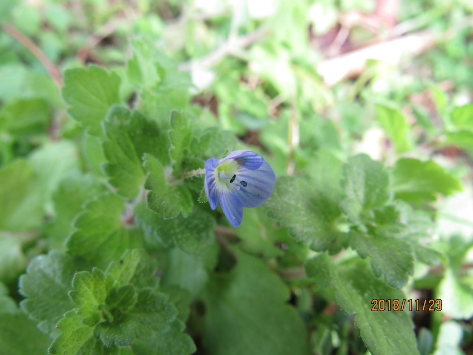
For a two-finger grasp, how wide is the green leaf at column 130, row 149, in inches? Reply in plain English.
It measures about 0.4 inches.

Depth reading at the green leaf at column 130, row 149, in inches? Reply in plain English.
2.7 inches from the camera.

